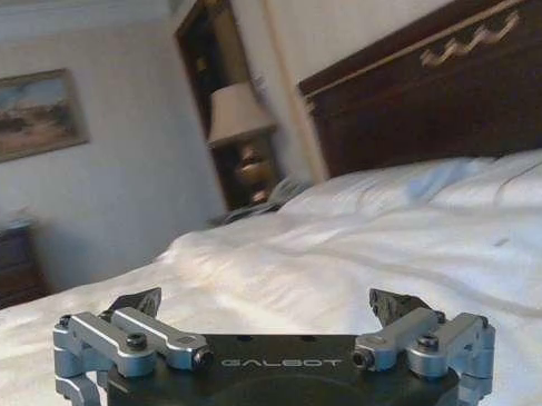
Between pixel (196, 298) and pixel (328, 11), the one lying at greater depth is pixel (328, 11).
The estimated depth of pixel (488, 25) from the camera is 1.4 m.
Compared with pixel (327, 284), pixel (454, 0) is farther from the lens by 0.7 m.
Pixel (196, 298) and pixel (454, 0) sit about 1.2 m from each other.
